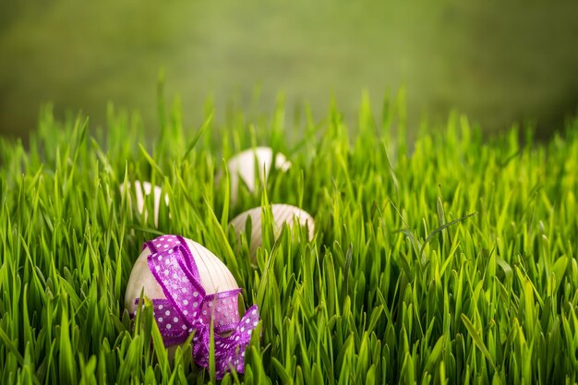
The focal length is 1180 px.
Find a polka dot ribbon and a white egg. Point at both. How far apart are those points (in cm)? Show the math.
Polka dot ribbon: at (197, 307), depth ~ 47.4 cm
White egg: at (202, 262), depth ~ 48.5 cm
Offset in the image plane ~ 1.8 cm
Depth offset = 48.5 - 47.4 = 1.1 cm
Distance = sqrt(offset in the image plane**2 + depth offset**2) = sqrt(1.8**2 + 1.1**2) = 2.1 cm
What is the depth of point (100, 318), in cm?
46.3
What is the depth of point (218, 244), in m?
0.52
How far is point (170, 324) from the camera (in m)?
0.47
